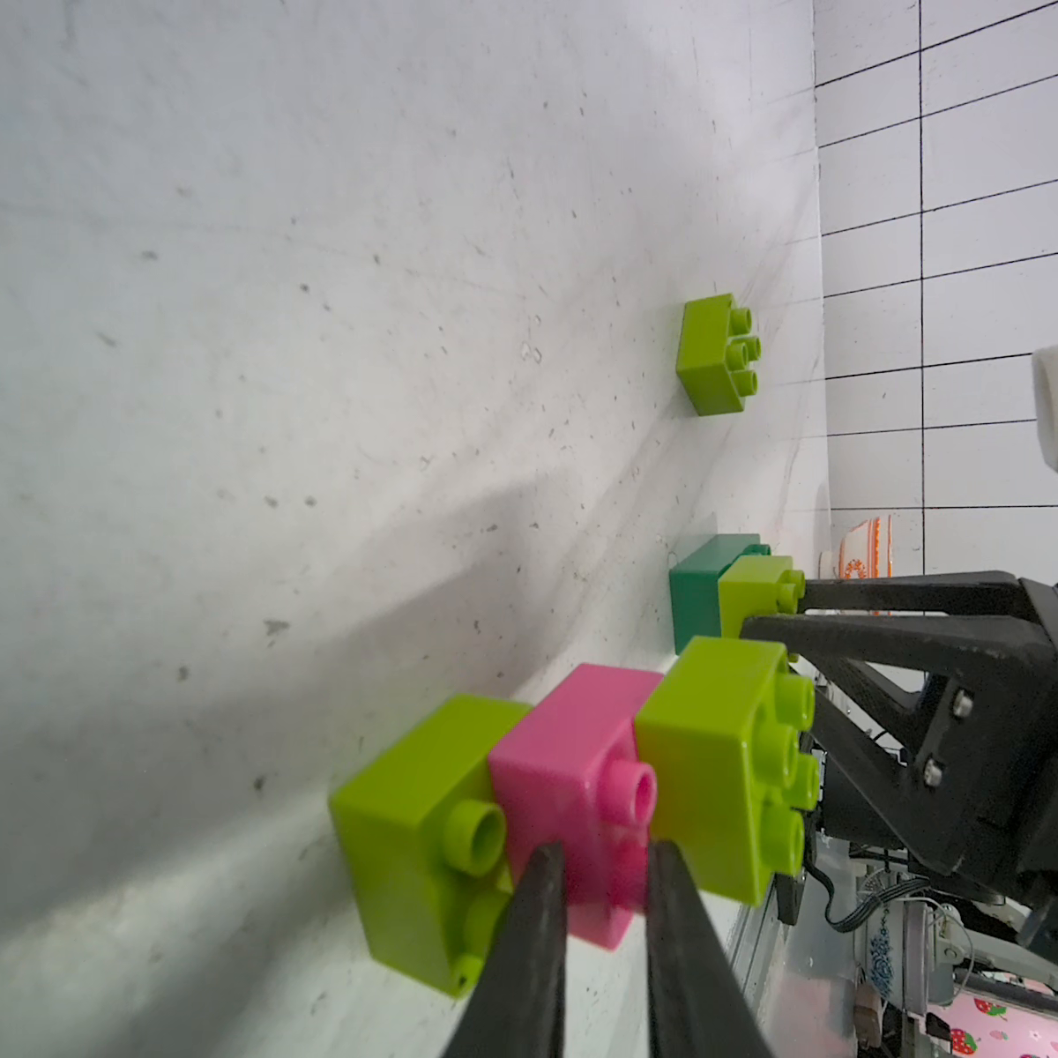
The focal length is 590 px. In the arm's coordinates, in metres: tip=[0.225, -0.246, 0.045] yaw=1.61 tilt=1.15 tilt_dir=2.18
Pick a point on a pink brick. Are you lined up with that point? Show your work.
Pink brick: pixel (565, 761)
Going straight down, the gripper lands at: (580, 866)
Error right in the image ≈ -0.005 m
Error up in the image ≈ 0.017 m
Image right, in the arm's axes = (cos(yaw), sin(yaw)) = (cos(1.61), sin(1.61)) = (-0.039, 0.999)
Image up, in the arm's axes = (-sin(yaw), cos(yaw)) = (-0.999, -0.039)
Move = error right · image right + error up · image up = -0.005 · (-0.039, 0.999) + 0.017 · (-0.999, -0.039) = (-0.017, -0.006) m
New position = tip + move = (0.225, -0.246) + (-0.017, -0.006) = (0.208, -0.252) m
Distance to move = √((-0.017)² + (-0.006)²) = 0.018 m
Lined up (within 0.02 m)? 0.018 < 0.02, so yes
